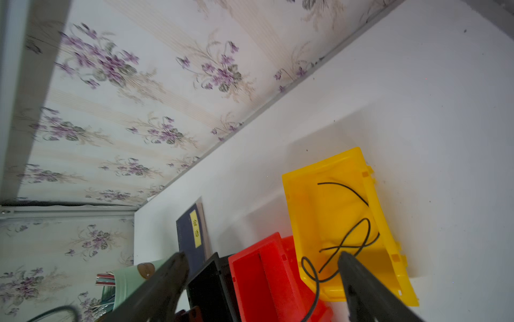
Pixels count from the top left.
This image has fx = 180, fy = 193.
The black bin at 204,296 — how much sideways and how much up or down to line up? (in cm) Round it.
left 12 cm and down 34 cm
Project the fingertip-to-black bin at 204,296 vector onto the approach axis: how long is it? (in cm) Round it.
16 cm
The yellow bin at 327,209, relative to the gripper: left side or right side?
right
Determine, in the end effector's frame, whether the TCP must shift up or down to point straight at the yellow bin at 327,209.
down
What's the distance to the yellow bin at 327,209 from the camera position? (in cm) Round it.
32 cm
